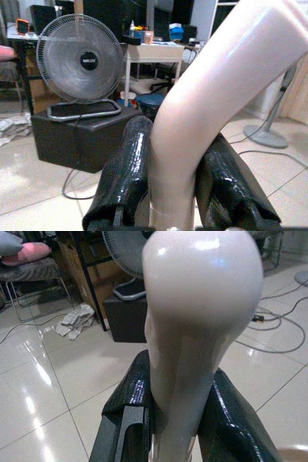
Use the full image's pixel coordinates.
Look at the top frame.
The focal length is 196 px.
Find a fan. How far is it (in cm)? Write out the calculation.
Position in the image: (79, 60)
Edges: (73, 14), (87, 117)
Size in the image = √((87 − 73)² + (117 − 14)²) = 104 px
Real size ≈ 48.1 cm
Distance = focal length × real size / size in the image = 196 × 48.1 / 104 = 90.7 cm
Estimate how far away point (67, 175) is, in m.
1.010
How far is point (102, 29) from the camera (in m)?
0.970
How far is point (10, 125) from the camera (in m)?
1.207
